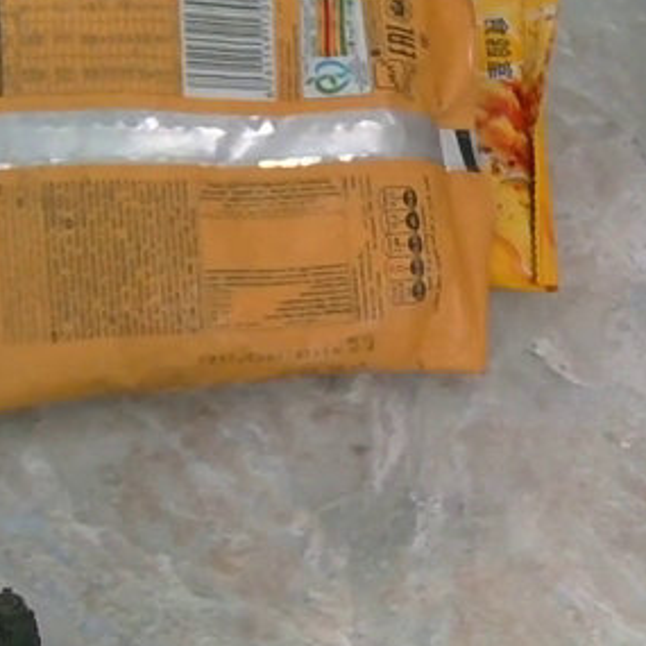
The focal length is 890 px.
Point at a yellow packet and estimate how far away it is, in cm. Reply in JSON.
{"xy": [520, 17], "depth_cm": 35.4}
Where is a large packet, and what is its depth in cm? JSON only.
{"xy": [227, 187], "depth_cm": 27.8}
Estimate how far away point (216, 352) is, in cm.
27.1
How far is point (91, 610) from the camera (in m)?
0.251
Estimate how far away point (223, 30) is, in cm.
28.1
